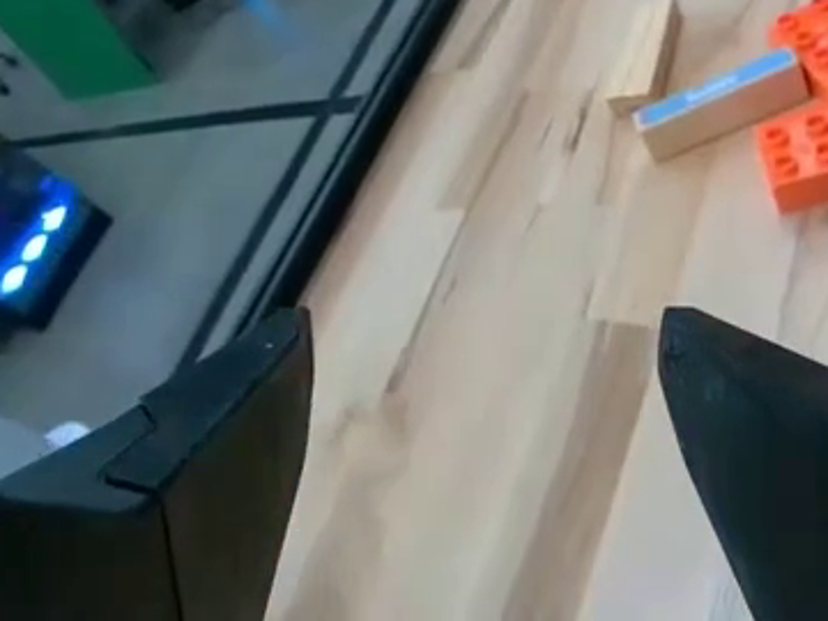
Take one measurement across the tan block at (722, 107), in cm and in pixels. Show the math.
True span ≈ 2.6 cm
Edge pixels: (711, 79), (732, 130)
Span in the image = sqrt((732 - 711)^2 + (130 - 79)^2) = 55 px
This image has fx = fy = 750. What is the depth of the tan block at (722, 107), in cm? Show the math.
Distance = focal length * true span / span in the image = 750 * 2.6 / 55 = 35.5 cm
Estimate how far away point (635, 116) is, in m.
0.362
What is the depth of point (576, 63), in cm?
45.1
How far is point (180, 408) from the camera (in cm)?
7.3
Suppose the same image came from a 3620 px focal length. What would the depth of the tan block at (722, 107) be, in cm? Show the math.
Distance = focal length * true span / span in the image = 3620 * 2.6 / 55 = 171.1 cm
